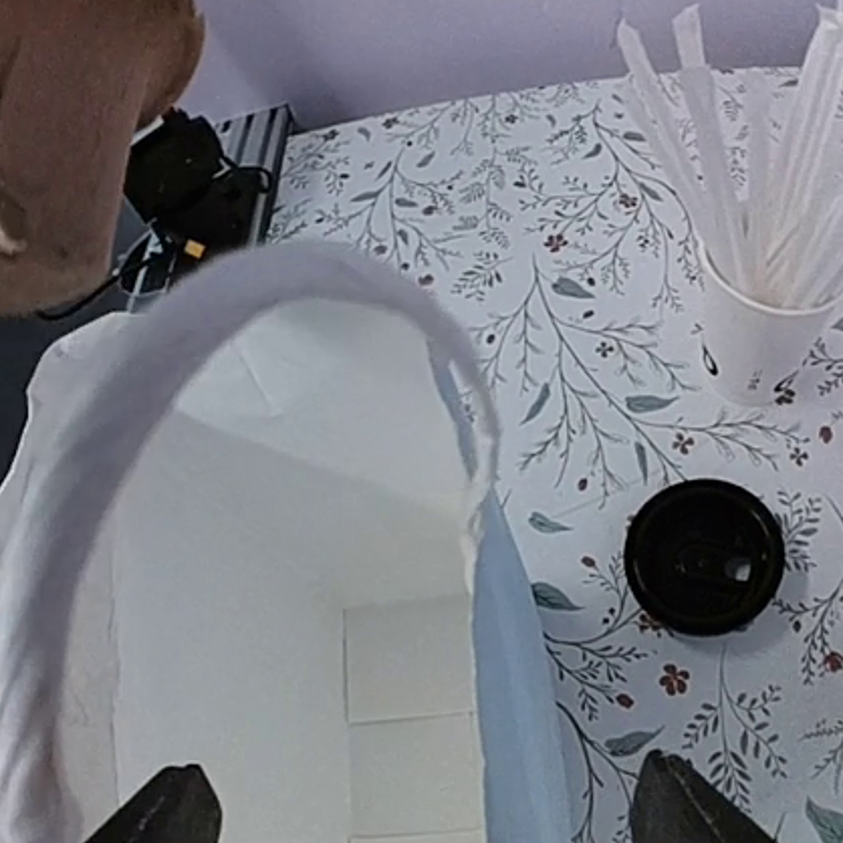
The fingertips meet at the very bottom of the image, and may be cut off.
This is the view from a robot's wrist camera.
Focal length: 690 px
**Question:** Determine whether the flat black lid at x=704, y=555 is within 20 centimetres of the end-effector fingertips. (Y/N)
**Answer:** N.

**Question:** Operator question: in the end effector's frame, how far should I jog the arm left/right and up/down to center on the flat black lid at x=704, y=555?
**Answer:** 16.6 centimetres right; 12.0 centimetres down.

